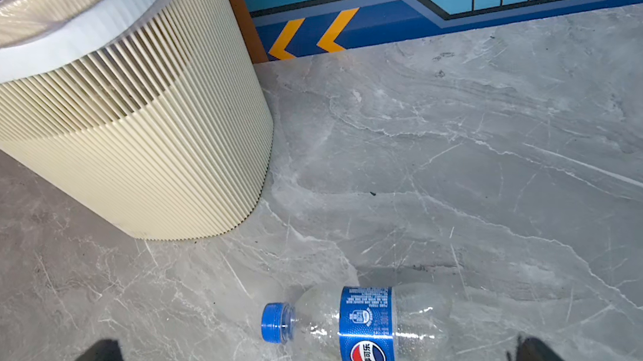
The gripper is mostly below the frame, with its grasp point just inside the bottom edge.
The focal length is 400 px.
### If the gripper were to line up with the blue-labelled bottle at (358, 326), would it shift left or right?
right

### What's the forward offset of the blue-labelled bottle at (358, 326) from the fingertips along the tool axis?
5.8 in

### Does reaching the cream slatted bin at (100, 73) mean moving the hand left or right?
left

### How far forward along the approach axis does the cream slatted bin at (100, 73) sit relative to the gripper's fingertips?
8.2 in

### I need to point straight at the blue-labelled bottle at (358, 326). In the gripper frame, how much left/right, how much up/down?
right by 1.4 in / down by 6.8 in

